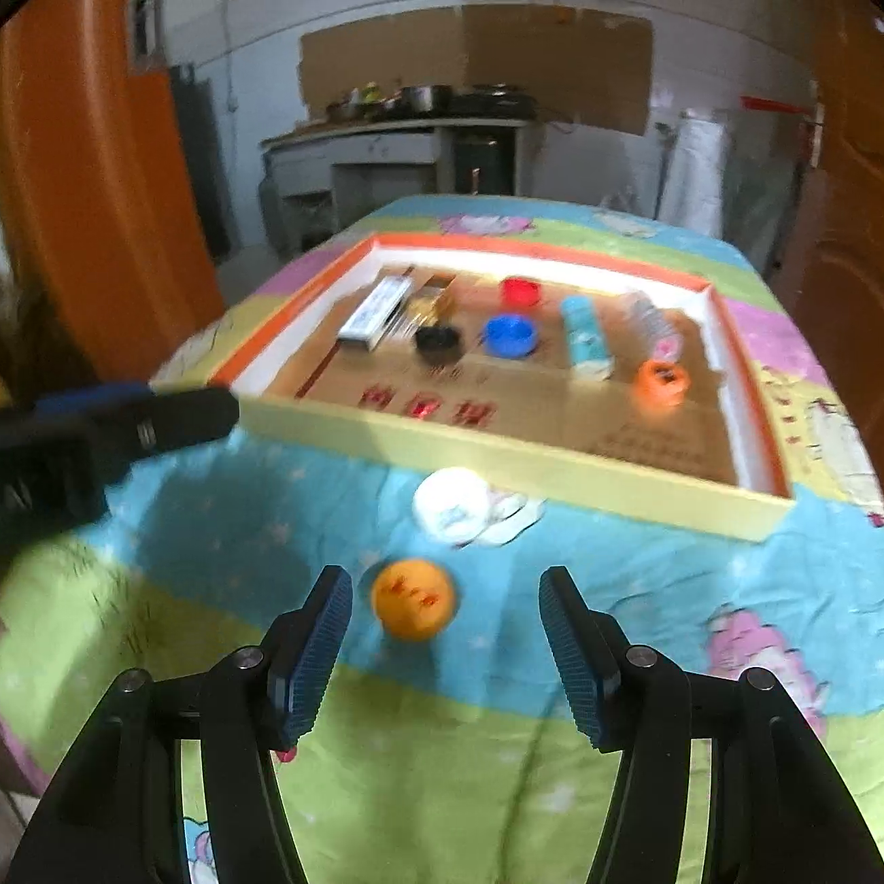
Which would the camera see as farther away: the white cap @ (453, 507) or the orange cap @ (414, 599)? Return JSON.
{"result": "white cap"}
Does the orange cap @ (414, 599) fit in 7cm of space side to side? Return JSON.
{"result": true}
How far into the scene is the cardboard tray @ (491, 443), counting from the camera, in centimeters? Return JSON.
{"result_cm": 16.3}
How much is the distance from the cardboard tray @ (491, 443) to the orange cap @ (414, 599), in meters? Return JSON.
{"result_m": 0.066}
